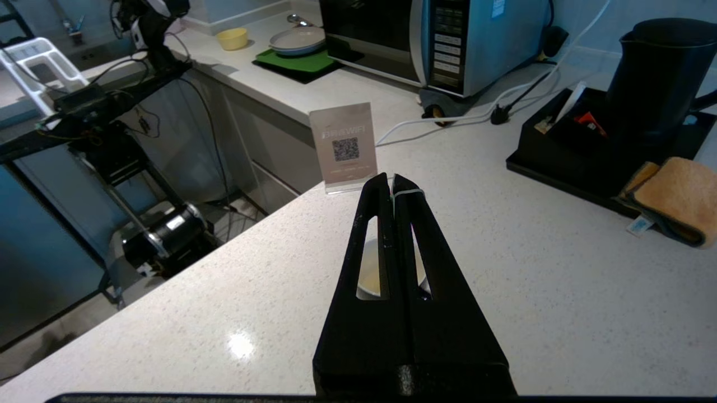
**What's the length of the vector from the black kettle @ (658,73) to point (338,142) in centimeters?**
Roughly 51.0 centimeters in a straight line.

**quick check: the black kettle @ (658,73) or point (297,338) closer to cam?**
Point (297,338) is the nearer one.

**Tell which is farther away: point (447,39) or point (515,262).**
Point (447,39) is farther.

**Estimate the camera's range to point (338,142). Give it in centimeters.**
I'd say 59.5 centimeters.

